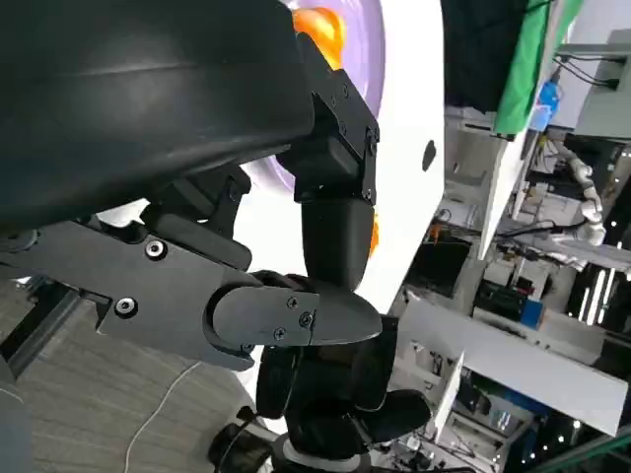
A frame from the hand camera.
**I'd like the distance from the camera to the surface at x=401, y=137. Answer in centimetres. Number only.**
57.9

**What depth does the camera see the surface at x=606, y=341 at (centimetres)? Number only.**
431.2

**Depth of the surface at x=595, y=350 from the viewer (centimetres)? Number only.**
442.7

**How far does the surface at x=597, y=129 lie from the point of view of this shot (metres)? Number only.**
1.180

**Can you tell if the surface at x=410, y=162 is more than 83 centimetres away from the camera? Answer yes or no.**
no

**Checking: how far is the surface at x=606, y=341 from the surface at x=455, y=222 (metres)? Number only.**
3.173

